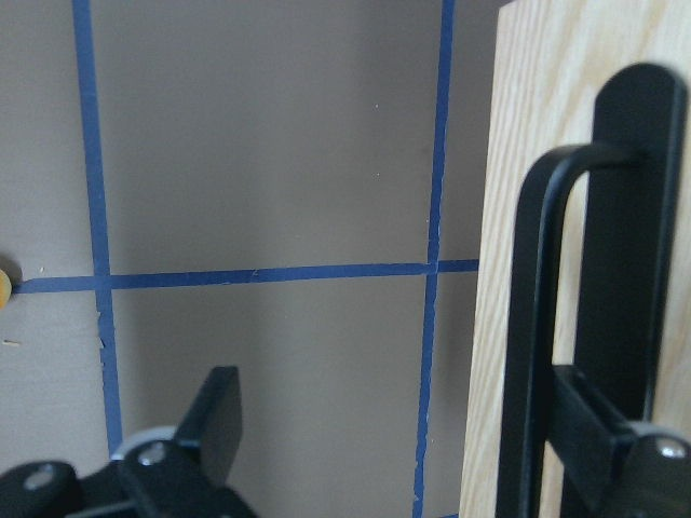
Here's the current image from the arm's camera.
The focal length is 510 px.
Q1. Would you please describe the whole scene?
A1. A grey surface is divided into rectangles by blue lines, and a light wooden panel with a black handle stands on the right. Dark gripper parts reach in from the bottom of the view, with the right one at the handle. A small yellowish object is partly visible at the left edge.

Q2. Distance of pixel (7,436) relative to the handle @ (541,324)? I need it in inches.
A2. around 14.6 inches

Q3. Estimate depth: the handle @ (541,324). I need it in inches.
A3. around 5.2 inches

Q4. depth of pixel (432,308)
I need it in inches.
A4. around 16.2 inches

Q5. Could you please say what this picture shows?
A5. It shows a black handle on a light wooden panel, with dark gripper parts in the foreground and a grey surface marked with blue lines behind them.

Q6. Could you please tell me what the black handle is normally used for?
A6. It is normally gripped to pull or push something, such as a door.

